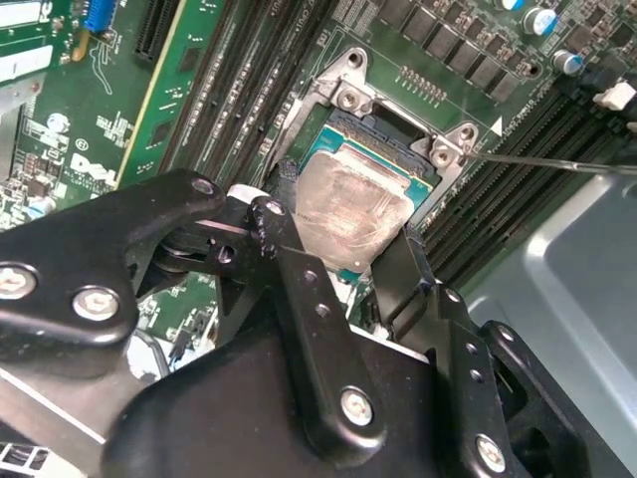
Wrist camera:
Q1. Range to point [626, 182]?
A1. 16.6 cm

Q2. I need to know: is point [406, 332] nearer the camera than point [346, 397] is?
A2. no

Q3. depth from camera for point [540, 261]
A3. 18.6 cm

